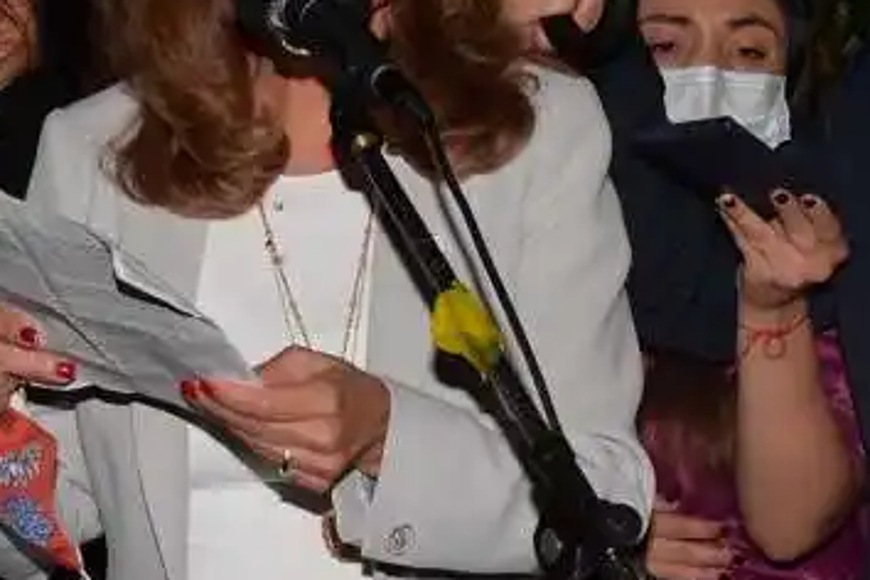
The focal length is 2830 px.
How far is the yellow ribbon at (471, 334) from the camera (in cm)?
247.3
